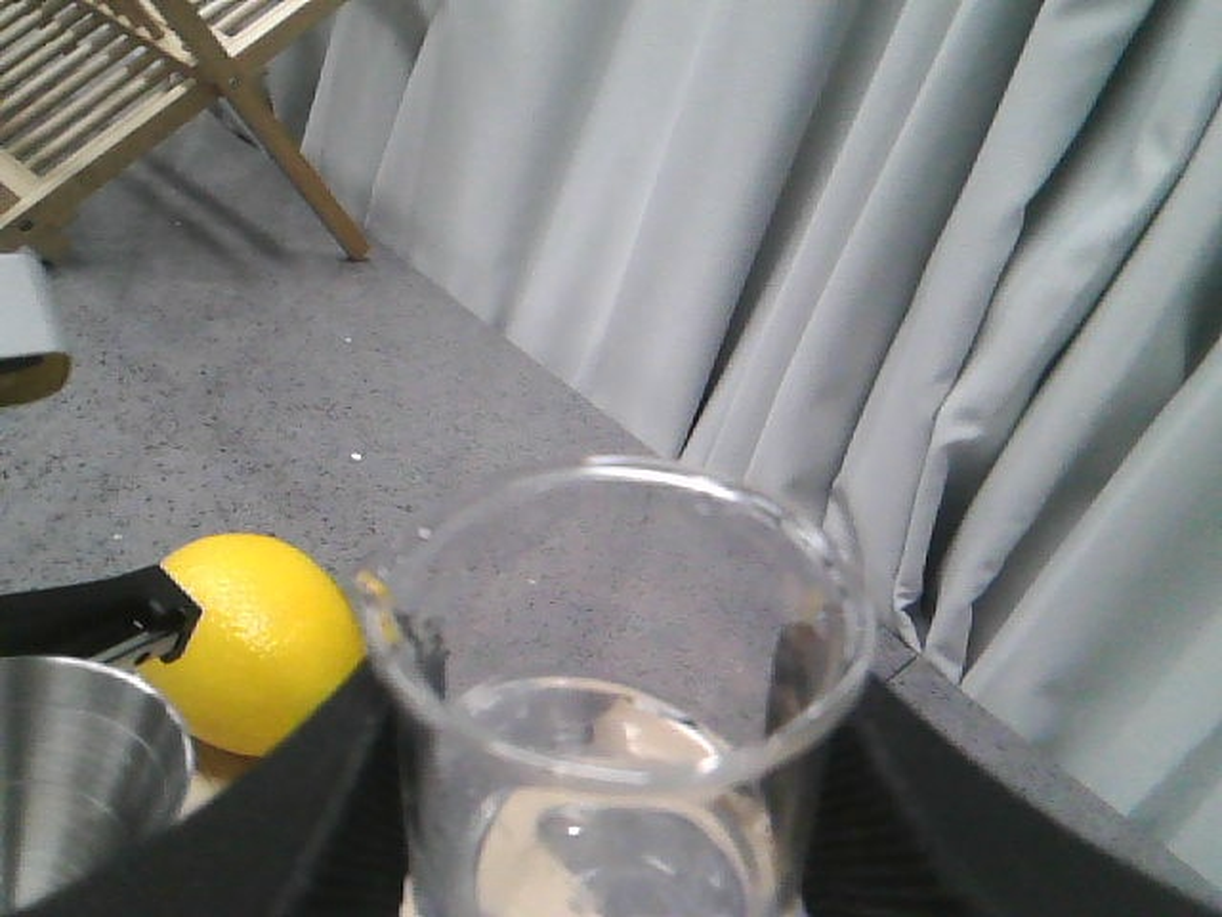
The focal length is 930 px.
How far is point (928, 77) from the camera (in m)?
0.497
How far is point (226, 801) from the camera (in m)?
0.077
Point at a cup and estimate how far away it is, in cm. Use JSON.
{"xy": [621, 648], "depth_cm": 12.5}
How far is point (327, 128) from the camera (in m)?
0.838
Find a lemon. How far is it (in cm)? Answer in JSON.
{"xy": [273, 644], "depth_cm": 29.4}
